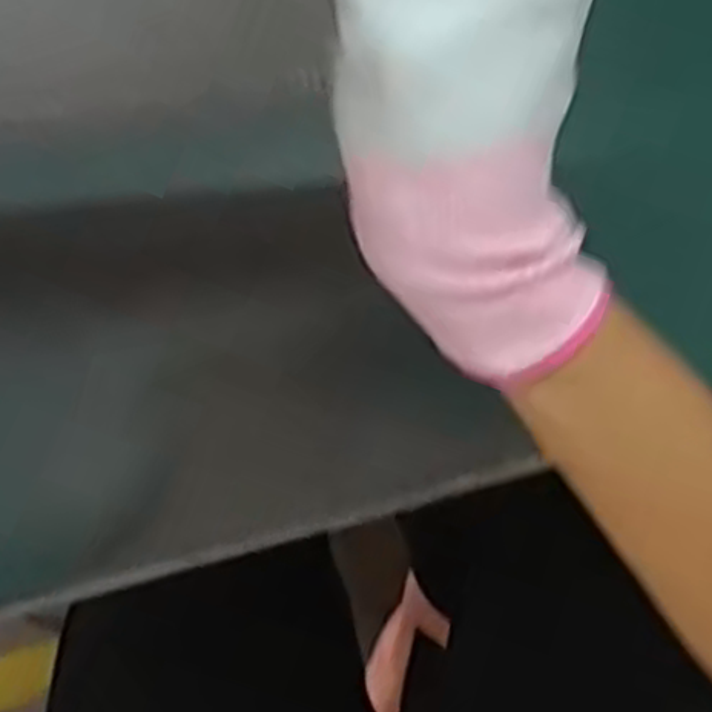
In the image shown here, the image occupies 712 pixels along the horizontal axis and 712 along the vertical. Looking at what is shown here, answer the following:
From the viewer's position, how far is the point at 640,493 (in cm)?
29.4

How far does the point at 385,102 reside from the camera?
0.238 m

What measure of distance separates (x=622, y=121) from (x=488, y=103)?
0.315m

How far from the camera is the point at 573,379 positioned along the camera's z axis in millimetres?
282

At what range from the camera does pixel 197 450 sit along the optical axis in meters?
0.445

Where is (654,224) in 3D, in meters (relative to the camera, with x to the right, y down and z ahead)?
(0.153, -0.067, 0.532)

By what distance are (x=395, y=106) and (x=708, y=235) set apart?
330 millimetres

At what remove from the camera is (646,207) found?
1.745 ft

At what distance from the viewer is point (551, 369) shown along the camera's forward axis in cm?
28.1

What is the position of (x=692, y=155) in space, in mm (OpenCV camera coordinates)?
(169, -101, 518)

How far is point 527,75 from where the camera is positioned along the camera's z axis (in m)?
0.238

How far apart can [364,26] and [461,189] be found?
0.139ft

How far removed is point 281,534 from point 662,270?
23.6cm

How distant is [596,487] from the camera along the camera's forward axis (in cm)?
29.6

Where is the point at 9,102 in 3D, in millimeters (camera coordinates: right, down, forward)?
(-112, -83, 362)

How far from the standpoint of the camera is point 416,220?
25.2 centimetres
